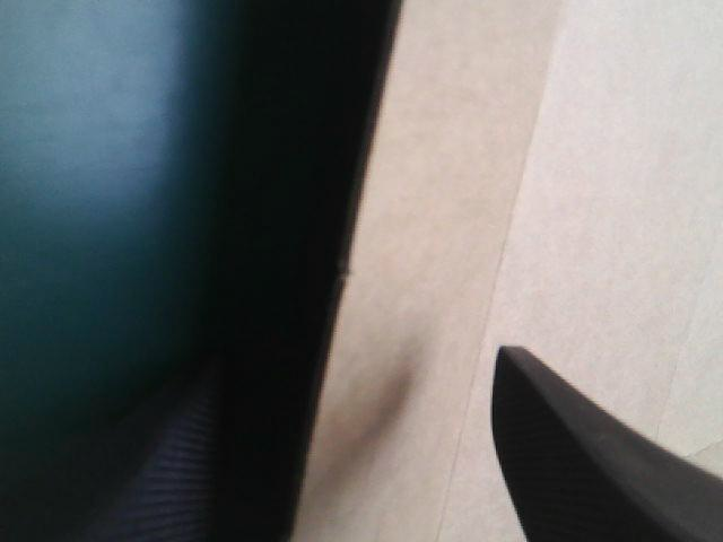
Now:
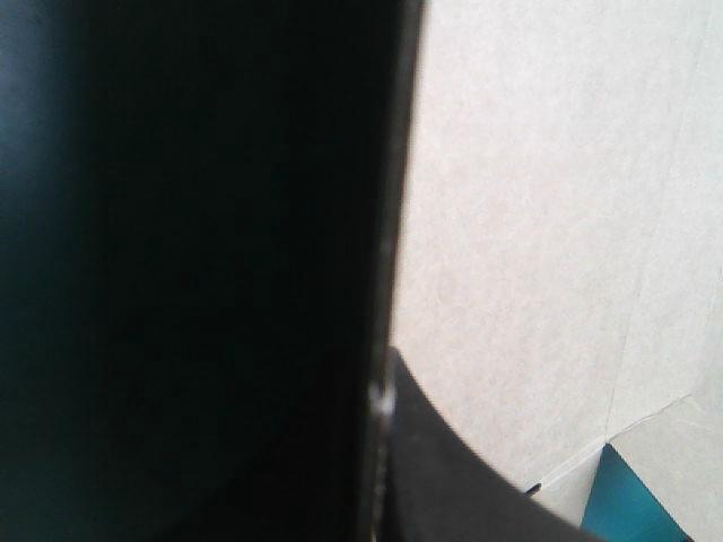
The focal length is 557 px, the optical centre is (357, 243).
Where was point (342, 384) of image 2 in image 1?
on the gripper
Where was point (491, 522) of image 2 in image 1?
on the gripper
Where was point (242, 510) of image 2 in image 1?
on the gripper
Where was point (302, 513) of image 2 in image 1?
on the gripper
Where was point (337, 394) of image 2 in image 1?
on the gripper
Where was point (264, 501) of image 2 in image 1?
on the gripper
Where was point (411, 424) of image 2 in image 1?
on the gripper
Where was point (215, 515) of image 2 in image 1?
on the gripper
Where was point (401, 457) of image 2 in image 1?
on the gripper
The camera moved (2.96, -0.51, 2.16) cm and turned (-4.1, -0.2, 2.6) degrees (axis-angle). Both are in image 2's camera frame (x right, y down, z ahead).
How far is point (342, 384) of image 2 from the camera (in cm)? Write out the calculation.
Same point in image 1: it moves with the camera, so can't triangulate
Depth: about 10.2 cm
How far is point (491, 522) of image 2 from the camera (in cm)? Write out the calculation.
Same point in image 1: it moves with the camera, so can't triangulate
Depth: about 6.1 cm
